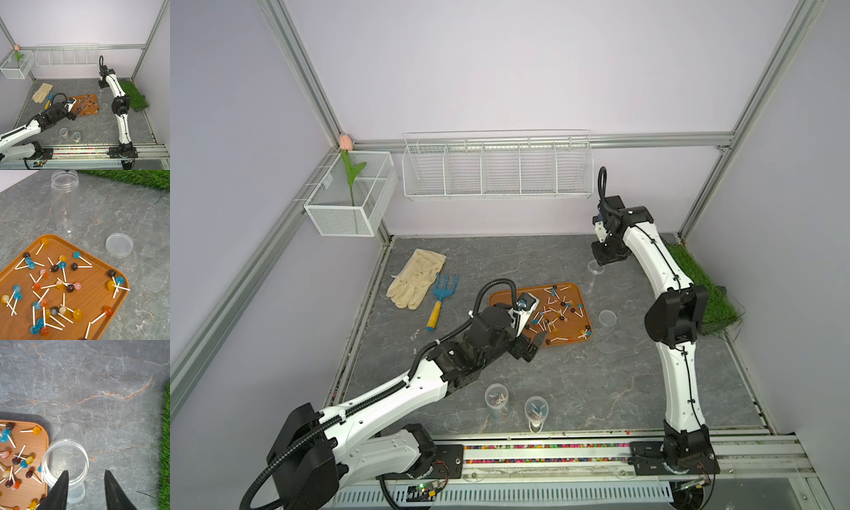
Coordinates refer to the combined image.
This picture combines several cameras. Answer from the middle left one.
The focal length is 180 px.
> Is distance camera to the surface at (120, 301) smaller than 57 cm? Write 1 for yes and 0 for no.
1
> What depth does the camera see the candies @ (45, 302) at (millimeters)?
301 mm
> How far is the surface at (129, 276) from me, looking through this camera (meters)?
0.359 m
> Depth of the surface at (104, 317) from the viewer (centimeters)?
30.2 cm
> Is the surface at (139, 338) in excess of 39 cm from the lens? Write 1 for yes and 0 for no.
0
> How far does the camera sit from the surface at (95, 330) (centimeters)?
28.7 cm
